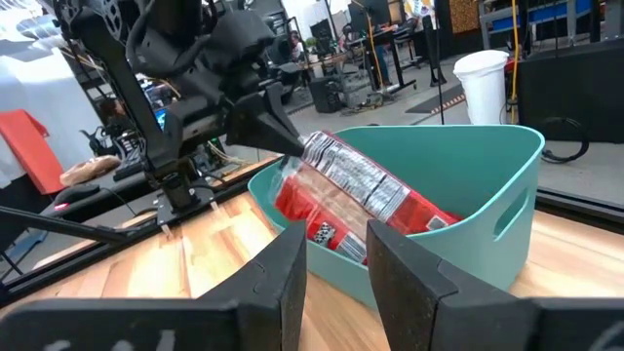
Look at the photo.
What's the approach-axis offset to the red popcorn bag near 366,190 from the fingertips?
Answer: Approximately 15.4 cm
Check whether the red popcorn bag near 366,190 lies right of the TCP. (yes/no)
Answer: Yes
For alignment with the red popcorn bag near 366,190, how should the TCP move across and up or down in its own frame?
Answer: Right 3.6 cm, down 5.1 cm
